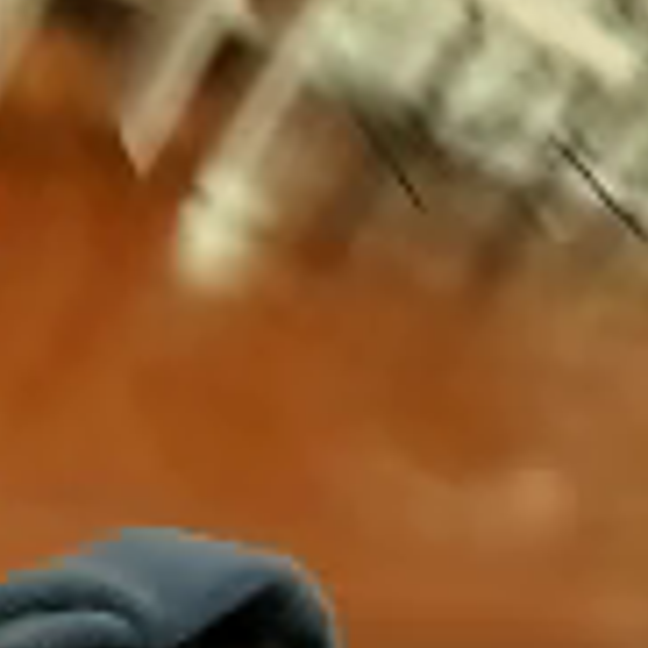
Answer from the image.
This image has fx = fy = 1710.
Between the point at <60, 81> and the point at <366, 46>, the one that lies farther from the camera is the point at <366, 46>.
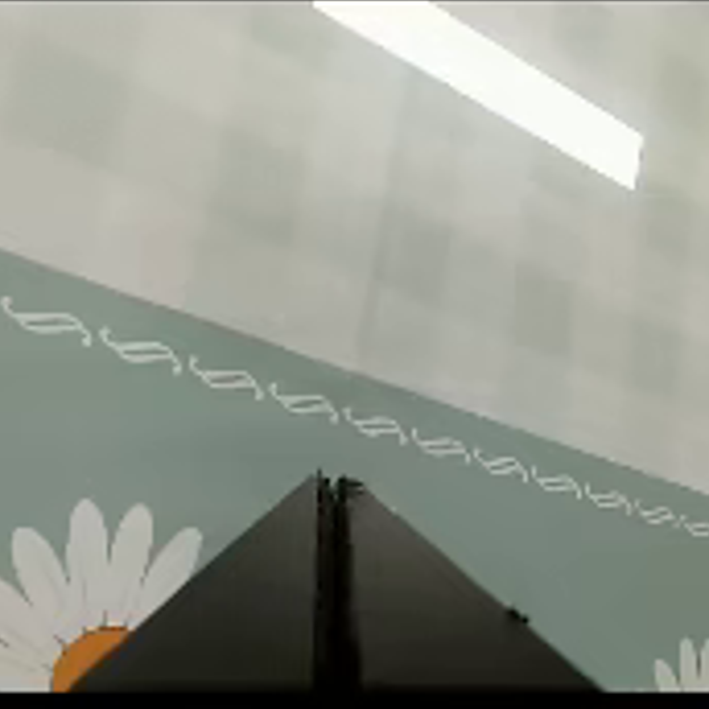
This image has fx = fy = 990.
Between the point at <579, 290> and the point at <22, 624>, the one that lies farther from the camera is the point at <579, 290>.
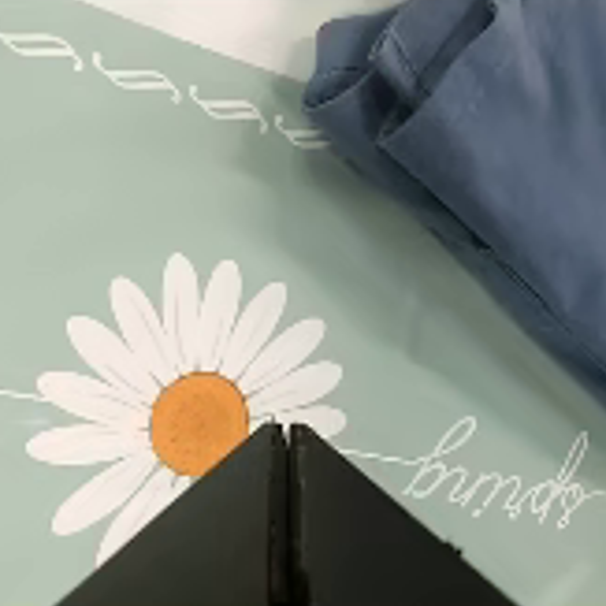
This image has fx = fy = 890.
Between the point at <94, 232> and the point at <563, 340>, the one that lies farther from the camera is the point at <563, 340>.
